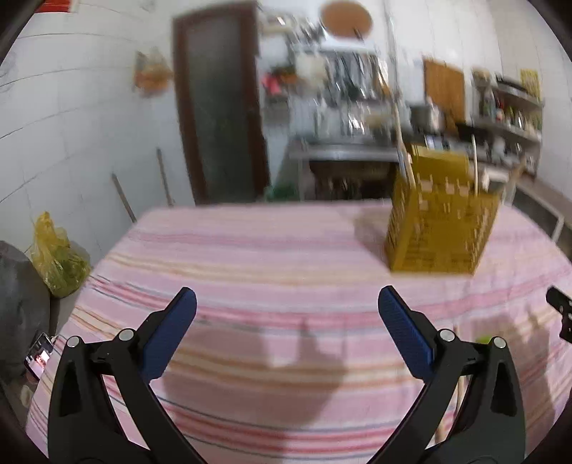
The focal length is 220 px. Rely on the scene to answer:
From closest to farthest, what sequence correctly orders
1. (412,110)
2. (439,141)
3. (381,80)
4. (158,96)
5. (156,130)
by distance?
(439,141), (412,110), (381,80), (158,96), (156,130)

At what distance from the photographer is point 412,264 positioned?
272mm

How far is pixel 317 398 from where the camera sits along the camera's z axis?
0.502 feet

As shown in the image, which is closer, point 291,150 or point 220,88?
point 291,150

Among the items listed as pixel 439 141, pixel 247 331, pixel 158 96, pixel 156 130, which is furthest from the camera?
pixel 156 130

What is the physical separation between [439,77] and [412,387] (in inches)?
75.50

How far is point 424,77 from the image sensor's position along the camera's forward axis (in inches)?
43.90

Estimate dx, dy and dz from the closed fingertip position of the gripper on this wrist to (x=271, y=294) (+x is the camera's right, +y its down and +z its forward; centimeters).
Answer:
(-1.8, 5.0, 13.8)

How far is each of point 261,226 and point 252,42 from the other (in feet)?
4.735

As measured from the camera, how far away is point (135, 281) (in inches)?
11.06

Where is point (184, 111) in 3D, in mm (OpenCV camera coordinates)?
(-760, -873, 1367)

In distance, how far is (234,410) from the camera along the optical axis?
0.143 metres

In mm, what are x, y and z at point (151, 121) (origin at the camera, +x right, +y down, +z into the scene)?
(-1062, -845, 1365)

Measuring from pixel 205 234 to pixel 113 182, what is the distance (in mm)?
1157

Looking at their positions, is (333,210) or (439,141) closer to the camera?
(333,210)

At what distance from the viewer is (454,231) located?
23.2 cm

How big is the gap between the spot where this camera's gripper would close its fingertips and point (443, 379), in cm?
10.2

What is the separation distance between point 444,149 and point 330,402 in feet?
4.248

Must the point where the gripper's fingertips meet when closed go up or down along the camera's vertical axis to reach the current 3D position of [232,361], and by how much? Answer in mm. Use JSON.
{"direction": "down", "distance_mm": 100}

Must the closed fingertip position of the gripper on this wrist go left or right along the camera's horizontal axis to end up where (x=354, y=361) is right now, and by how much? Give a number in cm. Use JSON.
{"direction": "right", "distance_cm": 6.8}

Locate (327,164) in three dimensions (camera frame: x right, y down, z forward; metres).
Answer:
(0.205, -0.315, 1.053)

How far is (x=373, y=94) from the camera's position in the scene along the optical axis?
3.912 ft

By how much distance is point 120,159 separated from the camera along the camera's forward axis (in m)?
1.082

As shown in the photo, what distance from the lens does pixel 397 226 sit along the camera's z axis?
0.922 feet

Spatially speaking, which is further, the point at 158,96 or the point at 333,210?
the point at 158,96

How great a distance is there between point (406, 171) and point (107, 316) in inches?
17.62

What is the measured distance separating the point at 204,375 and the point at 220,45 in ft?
5.756
